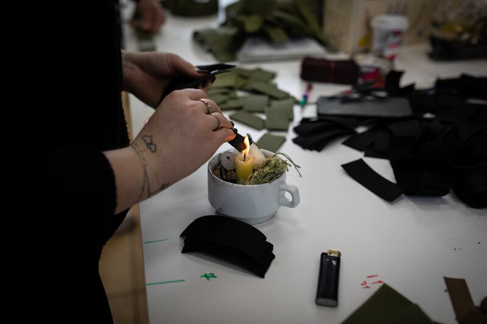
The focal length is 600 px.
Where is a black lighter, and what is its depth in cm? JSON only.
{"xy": [329, 278], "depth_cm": 75.4}
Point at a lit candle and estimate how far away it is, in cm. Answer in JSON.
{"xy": [244, 163], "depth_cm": 82.9}
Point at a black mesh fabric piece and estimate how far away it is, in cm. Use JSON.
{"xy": [229, 242], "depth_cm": 78.7}
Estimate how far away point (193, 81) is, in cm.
101.9
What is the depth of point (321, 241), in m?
0.82
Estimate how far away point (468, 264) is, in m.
0.79
